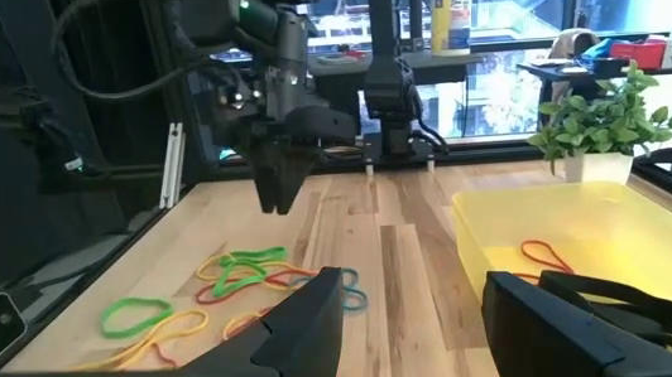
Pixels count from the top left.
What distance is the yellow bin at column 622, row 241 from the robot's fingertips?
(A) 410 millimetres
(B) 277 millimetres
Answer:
(A)
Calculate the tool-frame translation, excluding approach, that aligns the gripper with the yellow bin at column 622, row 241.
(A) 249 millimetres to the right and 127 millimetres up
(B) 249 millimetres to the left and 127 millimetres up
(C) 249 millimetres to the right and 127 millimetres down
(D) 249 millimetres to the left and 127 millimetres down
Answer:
(C)
